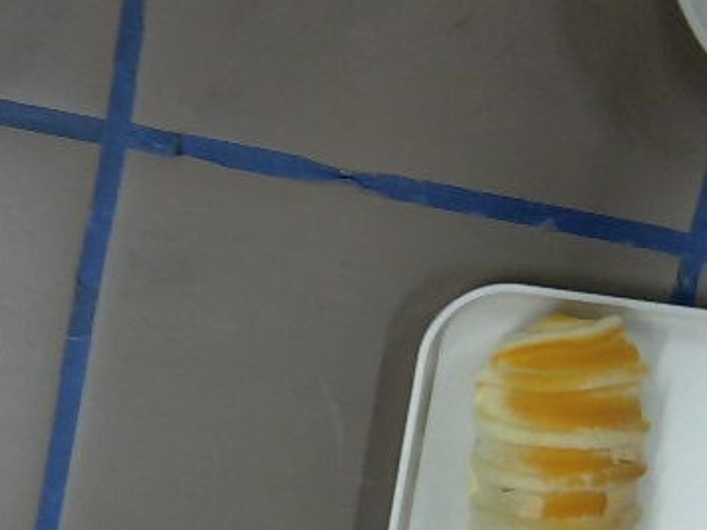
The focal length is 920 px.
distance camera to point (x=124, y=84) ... 357mm.
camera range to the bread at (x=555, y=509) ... 354mm.
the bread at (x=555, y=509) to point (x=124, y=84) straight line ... 234mm.
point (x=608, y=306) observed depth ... 387mm.
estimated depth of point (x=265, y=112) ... 364mm.
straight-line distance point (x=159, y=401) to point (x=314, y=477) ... 73mm.
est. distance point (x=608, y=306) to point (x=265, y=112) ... 161mm.
